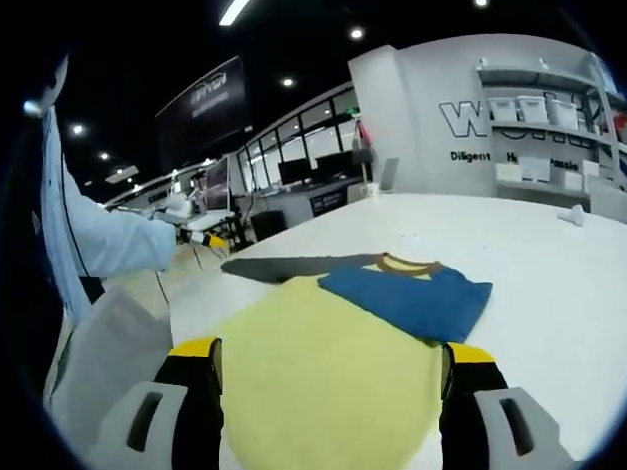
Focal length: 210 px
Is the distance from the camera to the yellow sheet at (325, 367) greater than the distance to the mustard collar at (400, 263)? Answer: No.
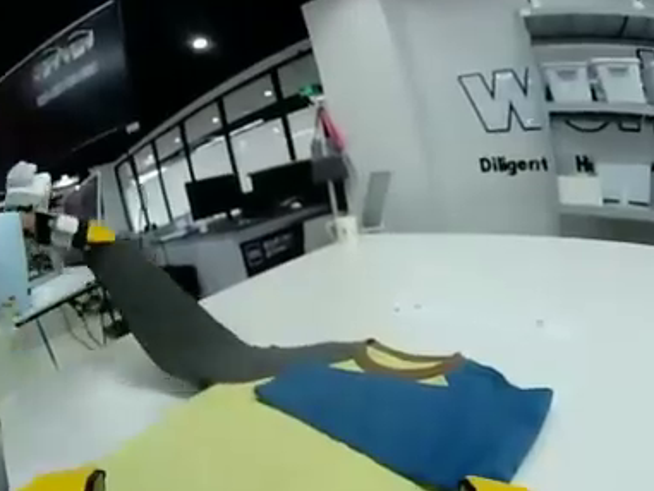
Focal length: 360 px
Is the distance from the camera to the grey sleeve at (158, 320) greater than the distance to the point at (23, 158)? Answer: No.
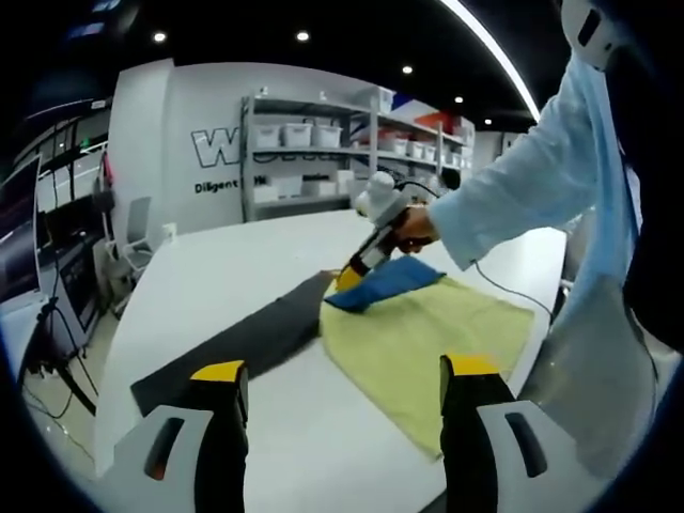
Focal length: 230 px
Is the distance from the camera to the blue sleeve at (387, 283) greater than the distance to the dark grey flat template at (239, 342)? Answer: Yes.
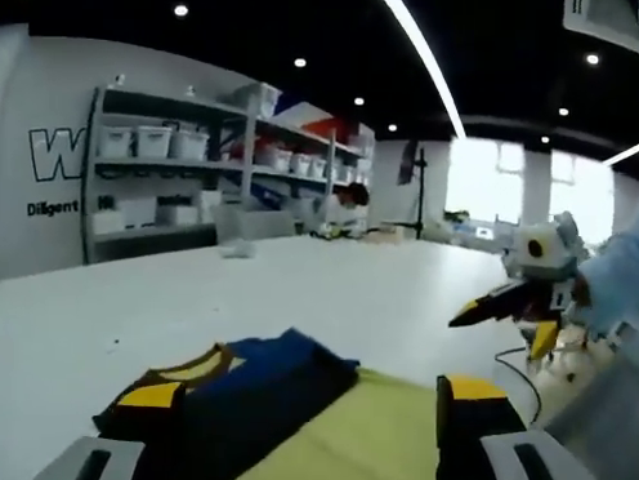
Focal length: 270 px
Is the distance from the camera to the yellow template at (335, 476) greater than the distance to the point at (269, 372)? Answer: No.
